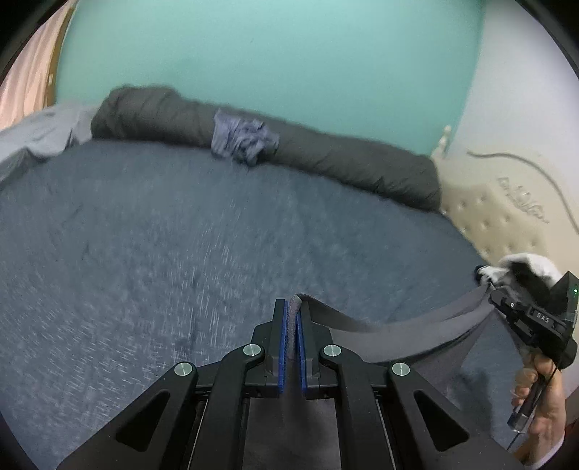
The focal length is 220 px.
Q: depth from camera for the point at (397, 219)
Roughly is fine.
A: approximately 84 centimetres
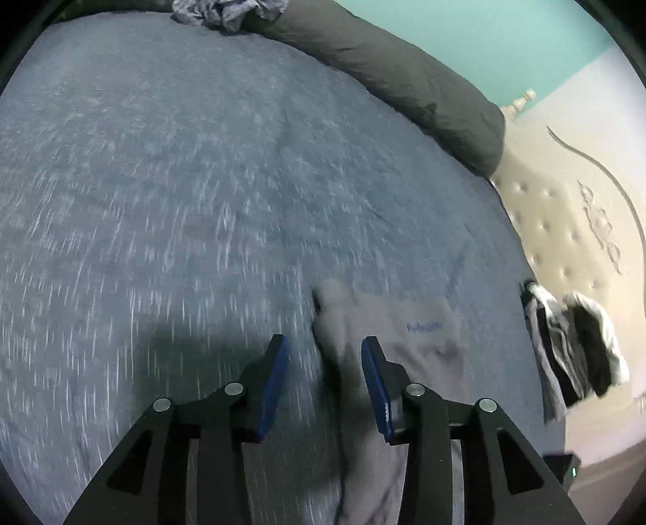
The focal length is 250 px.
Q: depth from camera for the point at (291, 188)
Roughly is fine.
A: approximately 20 centimetres
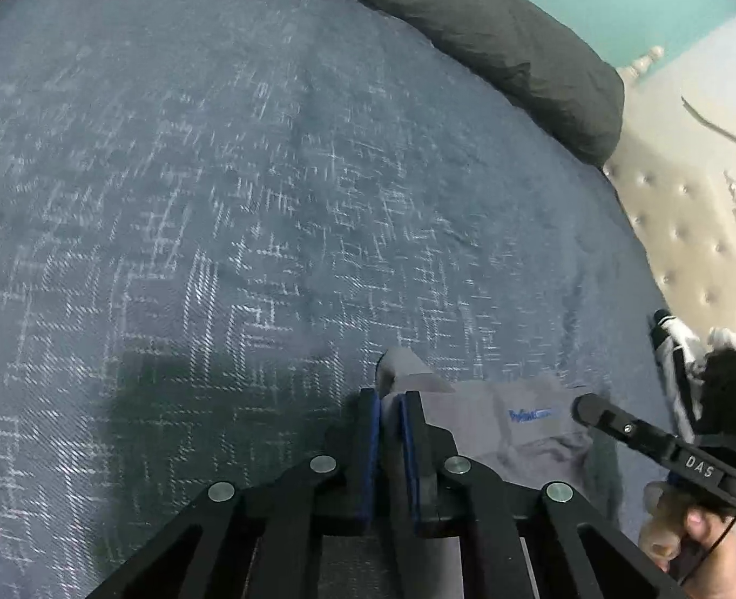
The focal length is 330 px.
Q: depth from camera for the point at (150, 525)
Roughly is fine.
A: approximately 7 centimetres
